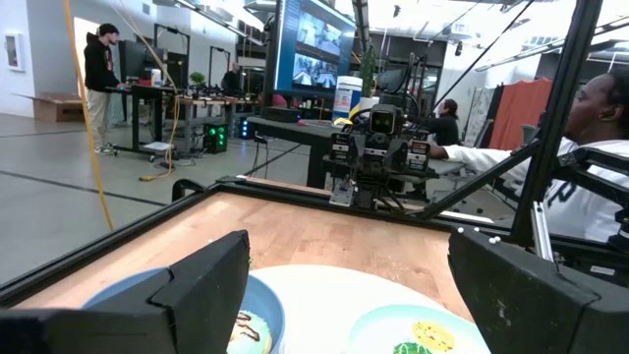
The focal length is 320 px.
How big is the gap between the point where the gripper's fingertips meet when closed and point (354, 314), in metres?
0.343

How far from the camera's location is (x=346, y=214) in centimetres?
78.7

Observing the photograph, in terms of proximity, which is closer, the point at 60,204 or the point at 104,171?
the point at 60,204

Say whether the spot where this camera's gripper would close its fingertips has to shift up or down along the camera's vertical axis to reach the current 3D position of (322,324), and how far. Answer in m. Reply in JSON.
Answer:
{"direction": "down", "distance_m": 0.156}

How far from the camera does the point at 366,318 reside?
389 mm

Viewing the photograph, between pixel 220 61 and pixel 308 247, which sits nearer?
pixel 308 247

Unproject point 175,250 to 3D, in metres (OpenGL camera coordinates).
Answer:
(-0.230, -0.114, -0.515)

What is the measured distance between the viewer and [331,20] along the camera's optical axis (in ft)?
5.352

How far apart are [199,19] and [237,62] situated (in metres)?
0.954

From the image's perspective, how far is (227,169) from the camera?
15.426ft

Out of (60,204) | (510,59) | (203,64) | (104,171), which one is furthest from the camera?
(203,64)

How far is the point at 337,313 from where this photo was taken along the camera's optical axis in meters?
0.410

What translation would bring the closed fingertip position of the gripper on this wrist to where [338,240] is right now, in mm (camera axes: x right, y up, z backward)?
(33, -101, -526)

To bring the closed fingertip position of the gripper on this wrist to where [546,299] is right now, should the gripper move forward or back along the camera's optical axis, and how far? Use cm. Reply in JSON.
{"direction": "back", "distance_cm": 4.4}

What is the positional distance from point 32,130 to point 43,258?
15.108 feet

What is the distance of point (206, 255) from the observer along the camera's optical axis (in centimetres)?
8.4

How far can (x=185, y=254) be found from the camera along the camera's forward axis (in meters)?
0.509

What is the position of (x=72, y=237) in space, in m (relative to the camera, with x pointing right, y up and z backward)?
(-1.802, -0.421, -2.316)

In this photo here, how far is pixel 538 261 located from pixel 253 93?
601.8 cm

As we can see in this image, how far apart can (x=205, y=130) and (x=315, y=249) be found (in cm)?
505.4

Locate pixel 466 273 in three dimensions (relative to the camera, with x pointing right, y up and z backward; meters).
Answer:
(0.044, -0.028, -0.094)

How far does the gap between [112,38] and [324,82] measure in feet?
13.170

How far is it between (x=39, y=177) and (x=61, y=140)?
6.978 ft

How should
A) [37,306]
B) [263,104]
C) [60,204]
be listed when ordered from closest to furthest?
[37,306]
[263,104]
[60,204]

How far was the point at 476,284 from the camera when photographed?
3.50 inches

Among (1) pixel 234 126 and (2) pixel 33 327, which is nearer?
(2) pixel 33 327

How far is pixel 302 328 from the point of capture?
37.3 cm
